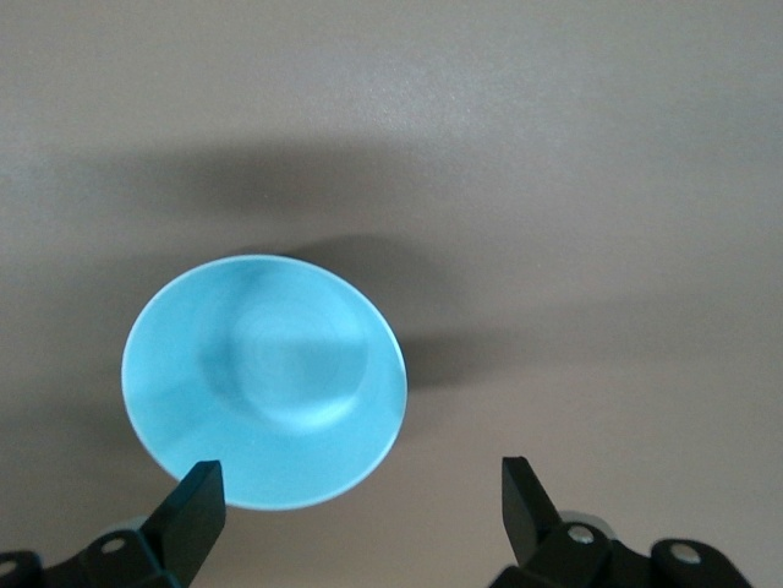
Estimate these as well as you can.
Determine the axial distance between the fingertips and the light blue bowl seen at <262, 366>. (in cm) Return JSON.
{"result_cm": 8.3}

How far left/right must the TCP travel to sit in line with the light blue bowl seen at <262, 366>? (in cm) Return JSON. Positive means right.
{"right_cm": -5.7}

